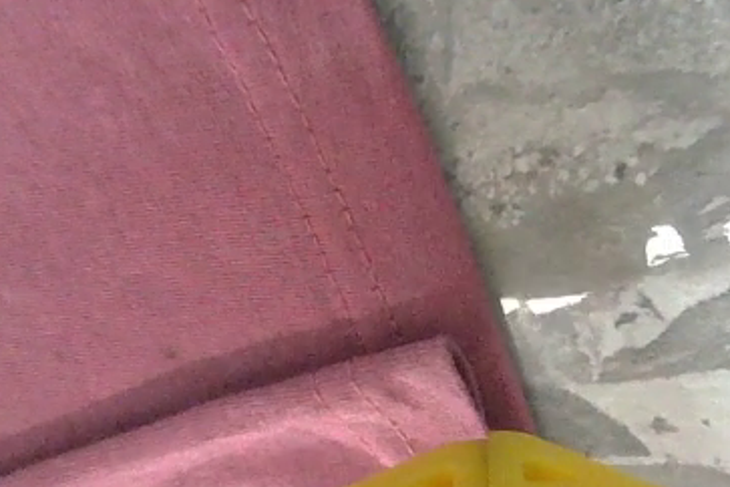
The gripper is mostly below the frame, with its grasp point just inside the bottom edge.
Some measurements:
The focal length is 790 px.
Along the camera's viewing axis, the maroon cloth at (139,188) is 10.9 centimetres out.
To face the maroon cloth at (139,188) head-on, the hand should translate 4.8 centimetres left and 2.4 centimetres up.
